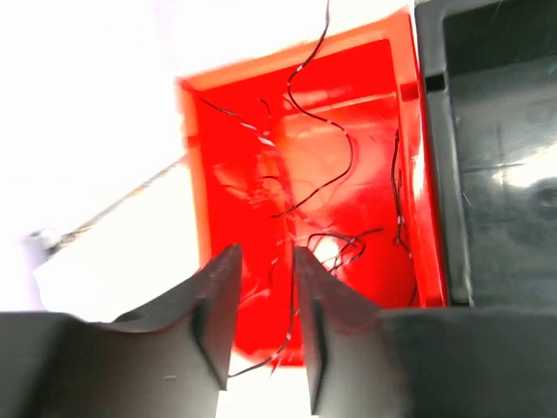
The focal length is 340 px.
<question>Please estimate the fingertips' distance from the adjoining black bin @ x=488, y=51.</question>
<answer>145 millimetres</answer>
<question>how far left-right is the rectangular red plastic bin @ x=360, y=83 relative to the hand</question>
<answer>right by 50 millimetres</answer>
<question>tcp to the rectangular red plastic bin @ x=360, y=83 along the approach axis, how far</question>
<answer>93 millimetres</answer>
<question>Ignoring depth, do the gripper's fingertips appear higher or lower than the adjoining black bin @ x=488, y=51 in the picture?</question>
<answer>lower</answer>
